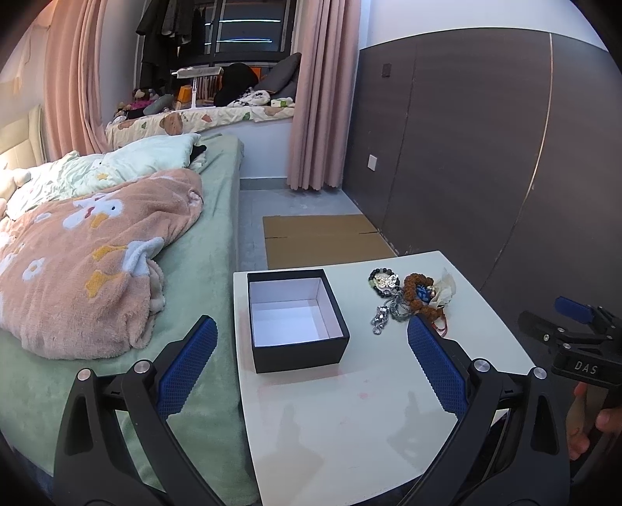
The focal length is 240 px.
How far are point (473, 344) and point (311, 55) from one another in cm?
171.0

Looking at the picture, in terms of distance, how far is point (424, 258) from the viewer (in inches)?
18.94

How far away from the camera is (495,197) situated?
63.6cm

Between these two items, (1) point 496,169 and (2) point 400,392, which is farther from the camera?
(1) point 496,169

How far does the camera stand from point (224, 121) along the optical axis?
147.5 centimetres

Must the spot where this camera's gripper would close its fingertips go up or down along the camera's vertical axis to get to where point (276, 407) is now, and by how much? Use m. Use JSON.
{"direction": "down", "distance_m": 0.140}

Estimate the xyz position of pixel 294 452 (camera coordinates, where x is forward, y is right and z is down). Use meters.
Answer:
(0.179, -0.018, 0.208)

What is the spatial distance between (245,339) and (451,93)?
3.672 feet

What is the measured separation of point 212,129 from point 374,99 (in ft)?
3.76

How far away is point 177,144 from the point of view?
2.489 ft

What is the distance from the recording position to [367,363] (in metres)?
0.28

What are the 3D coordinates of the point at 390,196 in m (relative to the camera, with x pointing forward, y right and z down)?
(1.303, 0.450, -0.307)

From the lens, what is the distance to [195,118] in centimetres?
139.6

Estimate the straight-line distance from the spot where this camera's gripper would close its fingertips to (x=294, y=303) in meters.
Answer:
0.23

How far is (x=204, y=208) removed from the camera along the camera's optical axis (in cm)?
58.7

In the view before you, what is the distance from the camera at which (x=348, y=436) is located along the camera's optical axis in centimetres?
19.9

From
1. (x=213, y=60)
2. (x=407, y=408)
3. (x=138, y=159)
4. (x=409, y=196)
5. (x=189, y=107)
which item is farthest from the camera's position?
(x=213, y=60)

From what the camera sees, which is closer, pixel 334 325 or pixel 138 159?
pixel 334 325

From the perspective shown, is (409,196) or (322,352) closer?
(322,352)

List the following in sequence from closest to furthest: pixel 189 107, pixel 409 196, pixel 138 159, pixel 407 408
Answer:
pixel 407 408 < pixel 138 159 < pixel 409 196 < pixel 189 107

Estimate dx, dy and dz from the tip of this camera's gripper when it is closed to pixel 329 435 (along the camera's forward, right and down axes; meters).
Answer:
(0.069, 0.019, 0.164)

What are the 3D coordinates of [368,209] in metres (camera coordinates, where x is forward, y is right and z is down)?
(1.568, 0.383, -0.270)

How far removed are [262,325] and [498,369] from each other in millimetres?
382

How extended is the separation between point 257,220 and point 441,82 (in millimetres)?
1281

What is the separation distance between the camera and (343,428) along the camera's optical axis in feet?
0.68

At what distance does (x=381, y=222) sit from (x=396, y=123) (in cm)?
60.4

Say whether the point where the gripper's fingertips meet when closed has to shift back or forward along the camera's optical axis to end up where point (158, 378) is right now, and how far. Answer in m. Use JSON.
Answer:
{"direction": "back", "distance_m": 0.072}
